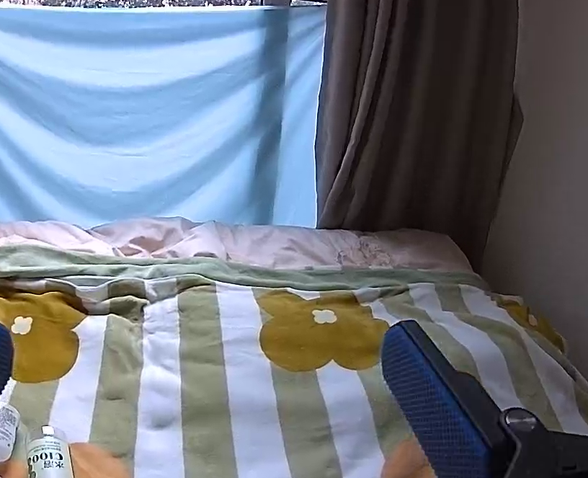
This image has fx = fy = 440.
pixel (176,358) vs pixel (250,132) nearer:
Pixel (176,358).
closest to lens, pixel (304,139) or pixel (168,95):
Pixel (168,95).
depth at pixel (457,59):
39.4 in.
direct distance pixel (250,132)–pixel (176,358):
28.9 in.
pixel (434,26) distance from lens:
36.4 in.
